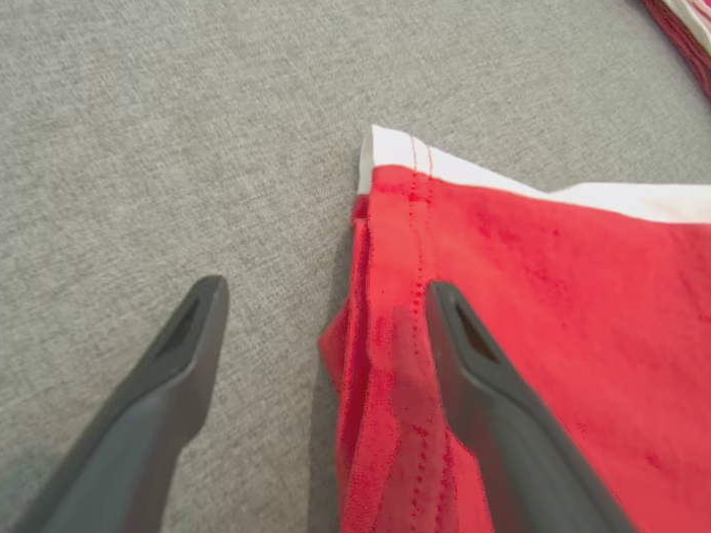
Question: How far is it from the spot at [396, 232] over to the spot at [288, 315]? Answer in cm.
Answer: 3.7 centimeters

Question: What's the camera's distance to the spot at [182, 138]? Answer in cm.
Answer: 12.7 centimeters

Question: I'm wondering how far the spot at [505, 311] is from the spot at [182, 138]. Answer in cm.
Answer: 10.2 centimeters

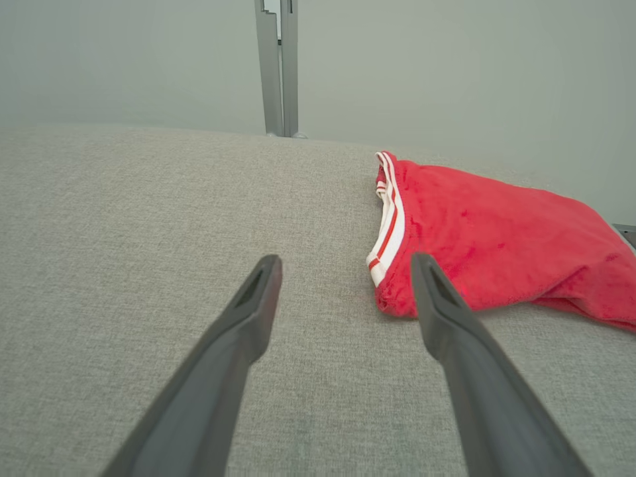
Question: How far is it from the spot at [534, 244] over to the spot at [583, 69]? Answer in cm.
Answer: 54.8 centimeters

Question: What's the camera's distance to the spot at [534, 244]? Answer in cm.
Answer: 21.4 centimeters

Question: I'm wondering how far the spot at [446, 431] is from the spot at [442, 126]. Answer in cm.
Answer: 62.4 centimeters

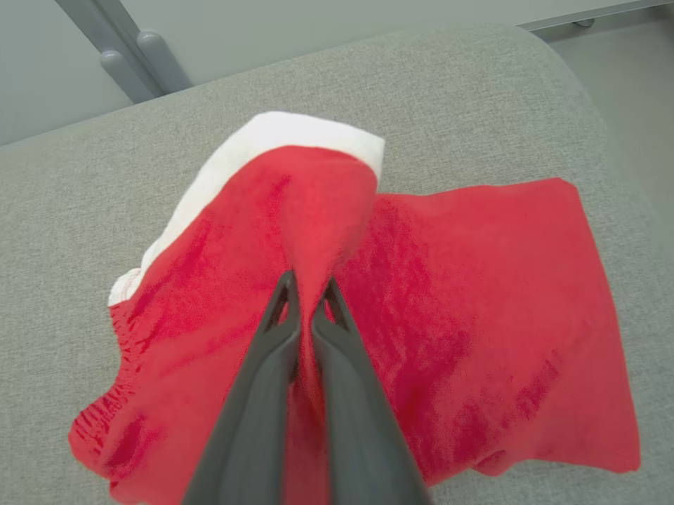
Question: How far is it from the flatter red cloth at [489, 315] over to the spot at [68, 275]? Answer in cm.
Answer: 25.2 centimeters

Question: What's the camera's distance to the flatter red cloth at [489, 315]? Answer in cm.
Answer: 17.0 centimeters

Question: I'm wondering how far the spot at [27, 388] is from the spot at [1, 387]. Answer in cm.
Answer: 2.1 centimeters

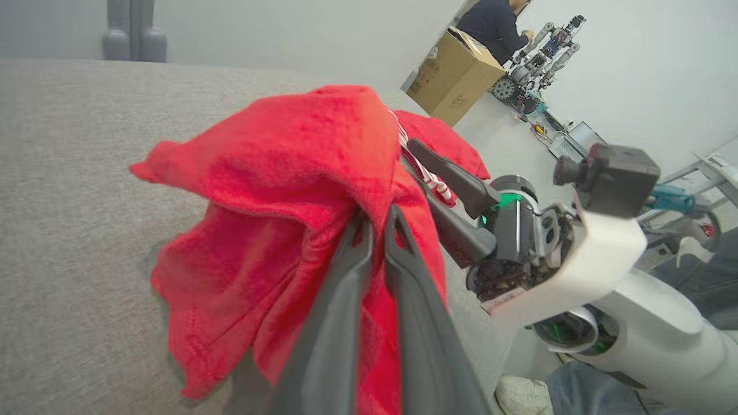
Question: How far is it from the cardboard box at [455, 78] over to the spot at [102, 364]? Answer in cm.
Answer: 120.1 centimeters

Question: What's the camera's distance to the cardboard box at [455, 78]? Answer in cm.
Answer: 108.8 centimeters

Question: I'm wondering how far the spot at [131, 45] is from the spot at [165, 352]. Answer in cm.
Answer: 58.0 centimeters

